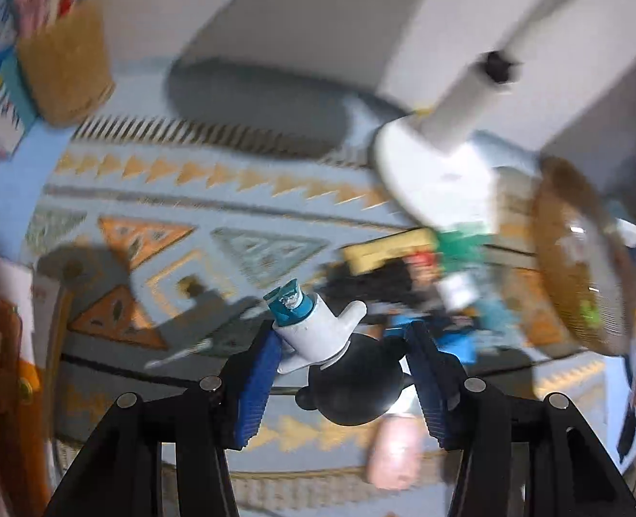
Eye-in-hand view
<question>So how far away from us is the surface at (243, 196) in this picture?</question>
<answer>About 0.22 m.</answer>
<question>Which object, the surface at (527, 52) or the surface at (198, 18), has more distance to the camera?</question>
<answer>The farther one is the surface at (198, 18).</answer>
<question>What is the distance between the camera and the surface at (236, 36)?</question>
<answer>Roughly 0.24 m from the viewpoint.</answer>
<question>I'd like to know the distance between the surface at (236, 36) and the surface at (398, 190).</question>
<answer>I get 0.23 m.</answer>
<question>Judging from the image, how far is the surface at (527, 52) from the surface at (198, 18)?</question>
<answer>About 0.31 m.</answer>
<question>depth from camera for the surface at (490, 239)</question>
<answer>0.27 m or so.</answer>
<question>What's the camera's distance to the surface at (398, 190)?</question>
<answer>0.24 m or so.</answer>
<question>What's the depth of the surface at (443, 75) in this frame?</question>
<answer>0.26 m or so.</answer>
